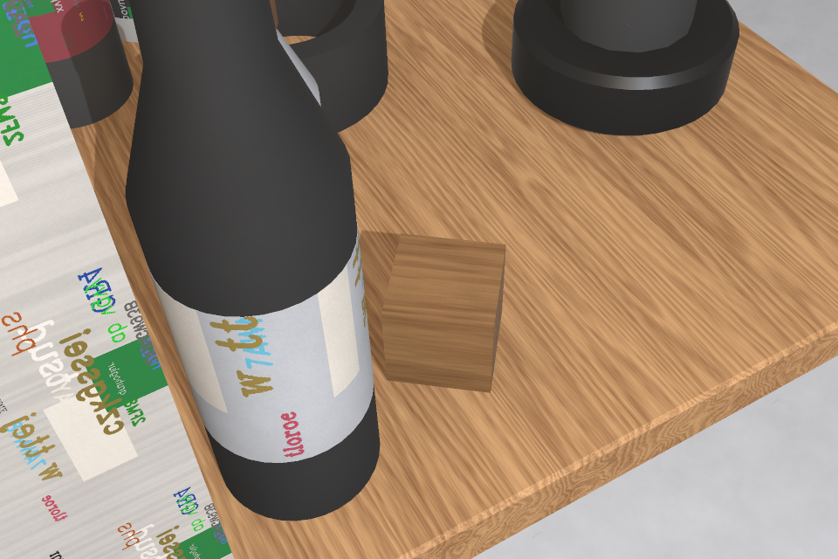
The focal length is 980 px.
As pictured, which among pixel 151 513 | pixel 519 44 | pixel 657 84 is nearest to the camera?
pixel 151 513

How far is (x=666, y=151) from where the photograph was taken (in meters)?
0.468

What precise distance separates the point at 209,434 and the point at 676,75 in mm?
267

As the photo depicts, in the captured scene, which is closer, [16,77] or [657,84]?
[16,77]

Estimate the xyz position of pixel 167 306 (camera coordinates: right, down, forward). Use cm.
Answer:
(-7.0, 0.7, 27.3)

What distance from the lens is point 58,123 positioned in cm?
16.3

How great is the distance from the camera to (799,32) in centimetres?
157.7

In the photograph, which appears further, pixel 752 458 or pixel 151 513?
pixel 752 458

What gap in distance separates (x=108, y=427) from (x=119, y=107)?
1.033ft

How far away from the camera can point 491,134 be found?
18.88 inches

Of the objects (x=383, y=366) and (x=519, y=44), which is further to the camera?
(x=519, y=44)

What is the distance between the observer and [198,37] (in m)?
0.212

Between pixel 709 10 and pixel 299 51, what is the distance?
20.2 cm

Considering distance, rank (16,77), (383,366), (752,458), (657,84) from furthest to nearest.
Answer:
(752,458) > (657,84) > (383,366) > (16,77)

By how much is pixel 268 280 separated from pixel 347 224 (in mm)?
28

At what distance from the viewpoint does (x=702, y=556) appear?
3.288 ft

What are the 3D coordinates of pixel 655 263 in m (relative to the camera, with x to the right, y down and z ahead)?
(0.101, -0.007, 0.422)

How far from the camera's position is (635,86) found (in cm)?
45.0

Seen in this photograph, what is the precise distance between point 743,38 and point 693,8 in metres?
0.075

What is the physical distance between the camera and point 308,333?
10.76 inches

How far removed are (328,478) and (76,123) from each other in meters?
0.255

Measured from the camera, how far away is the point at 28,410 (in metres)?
0.204

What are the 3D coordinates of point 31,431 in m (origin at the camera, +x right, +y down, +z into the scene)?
(-0.082, 0.032, 0.208)
